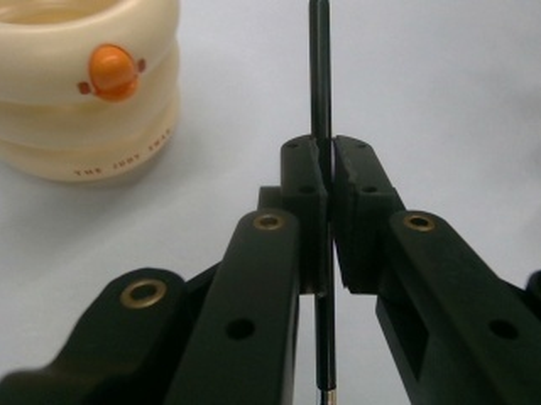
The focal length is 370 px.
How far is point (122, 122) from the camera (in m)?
0.16
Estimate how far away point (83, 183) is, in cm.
20.0
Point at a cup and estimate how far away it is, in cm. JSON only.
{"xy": [71, 93], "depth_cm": 13.1}
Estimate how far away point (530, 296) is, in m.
0.06
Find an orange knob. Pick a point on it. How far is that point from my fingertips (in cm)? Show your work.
Where the fingertips would meet: pixel (318, 186), depth: about 10.8 cm
Orange knob: pixel (112, 71), depth: about 13.1 cm
Ahead = object depth - fingertip depth = 13.1 - 10.8 = 2.3 cm
Right of the fingertips: about -7.3 cm
Down from the fingertips: about -4.2 cm
Straight-line distance = sqrt(ahead^2 + right^2 + down^2) = sqrt(2.3^2 + (-7.3)^2 + (-4.2)^2) = 8.7 cm
